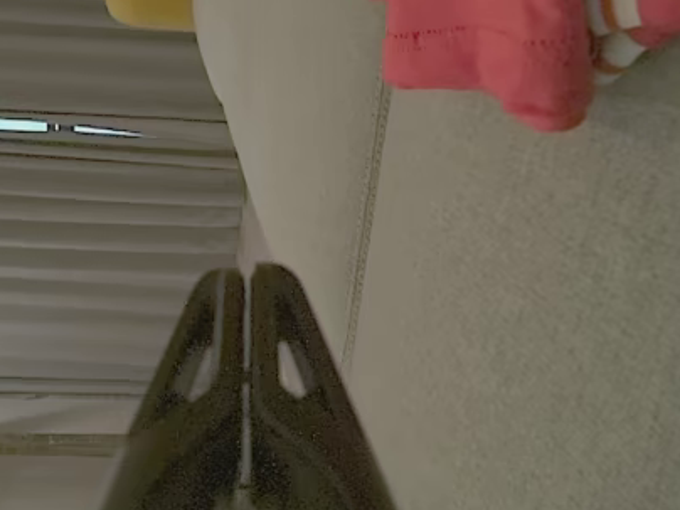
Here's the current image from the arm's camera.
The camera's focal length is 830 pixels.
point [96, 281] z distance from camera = 4.02 meters
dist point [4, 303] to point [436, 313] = 4.04 meters
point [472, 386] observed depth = 0.28 meters
